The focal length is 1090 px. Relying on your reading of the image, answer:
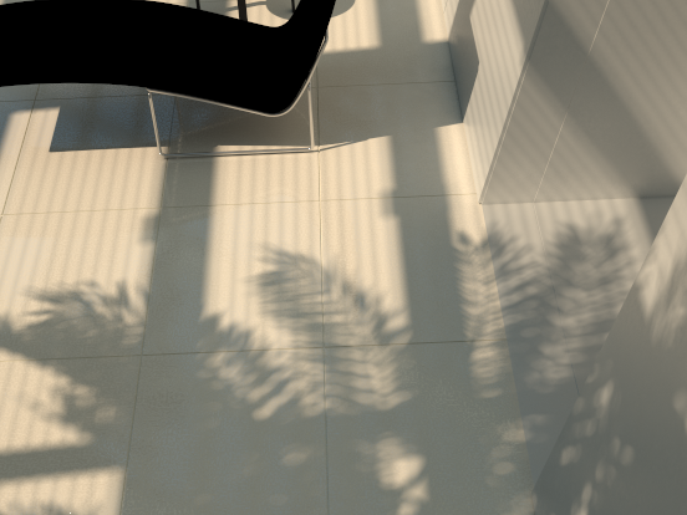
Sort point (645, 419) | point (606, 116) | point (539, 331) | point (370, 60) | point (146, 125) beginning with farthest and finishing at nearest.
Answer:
point (370, 60) → point (146, 125) → point (606, 116) → point (539, 331) → point (645, 419)

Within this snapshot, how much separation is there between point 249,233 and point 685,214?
9.04 ft

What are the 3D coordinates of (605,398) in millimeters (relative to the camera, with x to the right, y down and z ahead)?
(876, 460, 3632)

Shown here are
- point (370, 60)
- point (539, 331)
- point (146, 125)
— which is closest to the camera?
point (539, 331)

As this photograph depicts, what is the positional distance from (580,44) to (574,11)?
0.15 m

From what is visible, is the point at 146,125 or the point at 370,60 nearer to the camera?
the point at 146,125

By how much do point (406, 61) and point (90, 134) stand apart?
192 cm

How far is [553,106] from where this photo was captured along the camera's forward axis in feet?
17.9

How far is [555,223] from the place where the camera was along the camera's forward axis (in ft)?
18.5

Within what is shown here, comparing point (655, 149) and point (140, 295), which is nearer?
point (140, 295)

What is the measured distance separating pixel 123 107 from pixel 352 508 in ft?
10.9

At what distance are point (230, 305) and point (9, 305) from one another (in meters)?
1.05

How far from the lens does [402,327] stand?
503 cm

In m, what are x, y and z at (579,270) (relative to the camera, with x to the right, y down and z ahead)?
(1.12, 0.07, 5.32)

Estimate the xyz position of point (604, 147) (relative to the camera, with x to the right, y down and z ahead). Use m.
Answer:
(1.27, -0.51, 5.60)

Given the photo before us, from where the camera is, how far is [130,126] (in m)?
6.49

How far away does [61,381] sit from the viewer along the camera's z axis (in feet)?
15.8

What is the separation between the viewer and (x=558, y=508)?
3869 mm

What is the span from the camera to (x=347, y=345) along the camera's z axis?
494cm

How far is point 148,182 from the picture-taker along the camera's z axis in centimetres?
603

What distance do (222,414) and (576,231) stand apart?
6.78 feet

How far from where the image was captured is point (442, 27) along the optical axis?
23.9 ft

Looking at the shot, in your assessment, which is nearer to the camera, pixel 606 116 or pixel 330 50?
pixel 606 116
